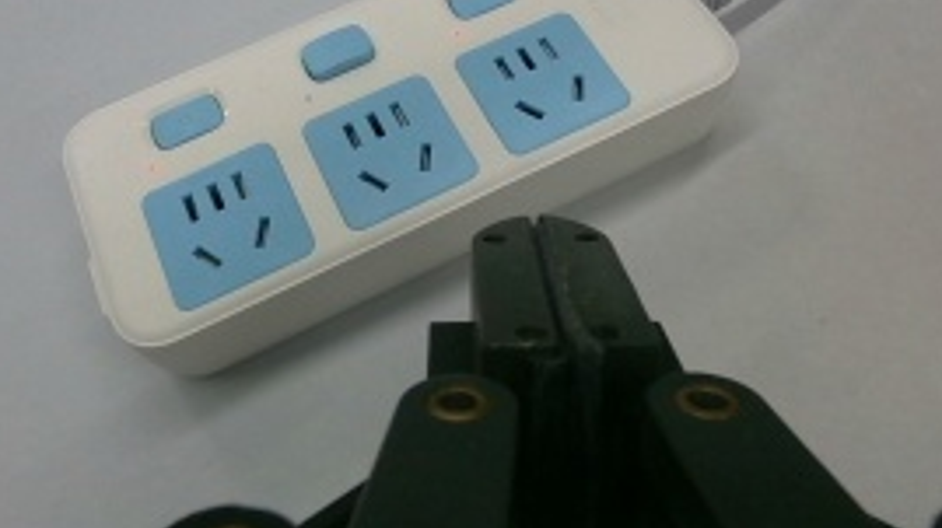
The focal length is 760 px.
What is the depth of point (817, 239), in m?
0.204
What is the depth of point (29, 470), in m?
0.186
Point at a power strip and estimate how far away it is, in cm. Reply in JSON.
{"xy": [407, 166], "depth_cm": 18.3}
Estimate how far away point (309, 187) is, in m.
0.183
